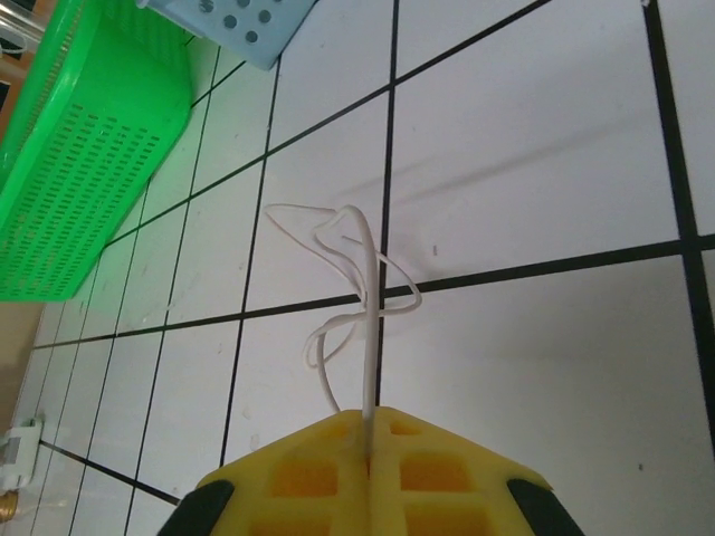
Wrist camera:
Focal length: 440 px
The extra depth of the spot at (144, 18) over the spot at (647, 395) is 26.4 cm.
The extra depth of the spot at (532, 70) over the spot at (440, 485) is 8.0 cm.
The extra depth of the spot at (535, 187) over the spot at (627, 239) is 2.3 cm.
